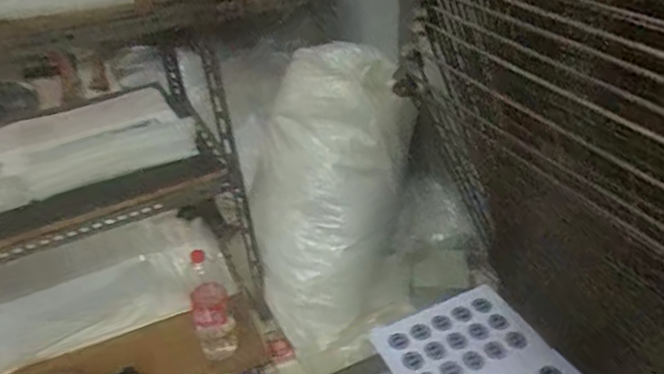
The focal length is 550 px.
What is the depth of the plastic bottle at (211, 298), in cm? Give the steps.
Endpoints: (194, 249), (224, 359)
Real span ≈ 26.4 cm
Span in the image = √((224 − 194)² + (359 − 249)²) = 114 px
Distance = focal length × real span ÷ span in the image = 550 × 26.4 ÷ 114 = 127.4 cm
